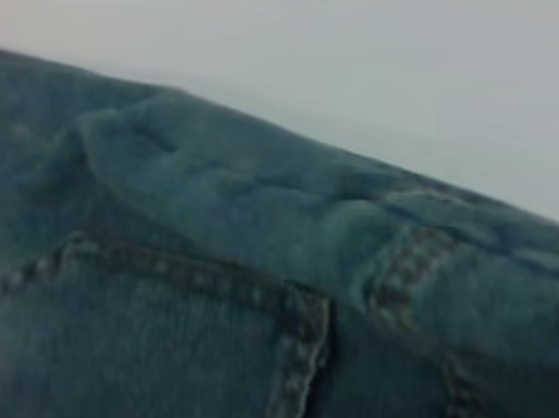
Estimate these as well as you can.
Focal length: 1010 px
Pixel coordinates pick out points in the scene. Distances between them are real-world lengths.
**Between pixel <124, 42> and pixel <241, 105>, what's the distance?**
6.8 centimetres.

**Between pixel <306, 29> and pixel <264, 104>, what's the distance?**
3.6 centimetres.

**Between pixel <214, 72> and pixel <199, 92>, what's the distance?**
1.0 centimetres.

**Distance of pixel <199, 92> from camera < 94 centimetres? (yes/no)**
Yes.

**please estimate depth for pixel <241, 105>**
36.5 centimetres.

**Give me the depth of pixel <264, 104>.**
36.2 centimetres.

